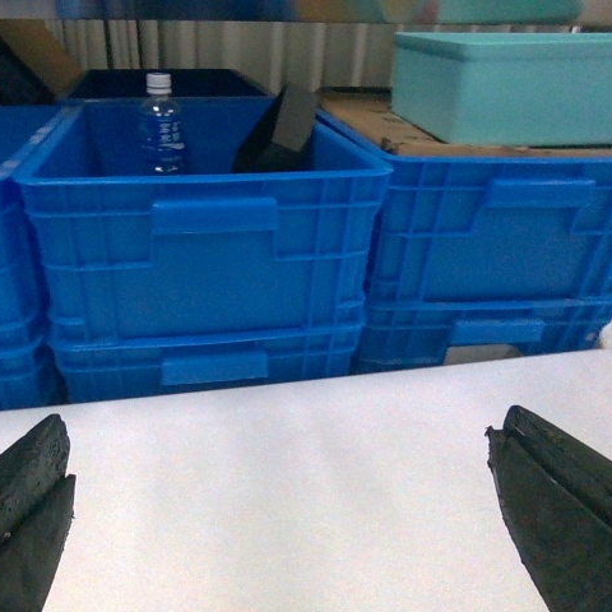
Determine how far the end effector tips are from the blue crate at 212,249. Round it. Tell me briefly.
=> The fingertips are 14 in from the blue crate at 212,249.
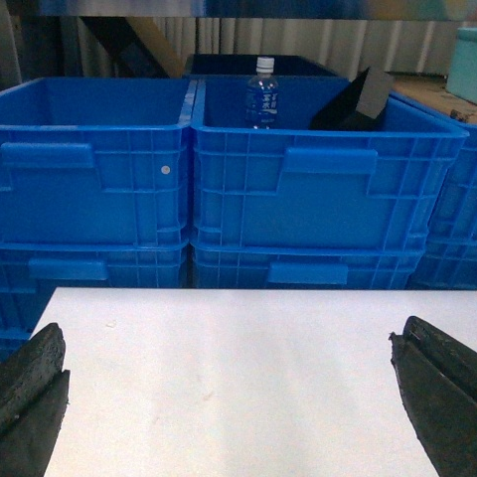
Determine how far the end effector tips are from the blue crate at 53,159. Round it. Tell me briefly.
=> The fingertips are 16 in from the blue crate at 53,159.
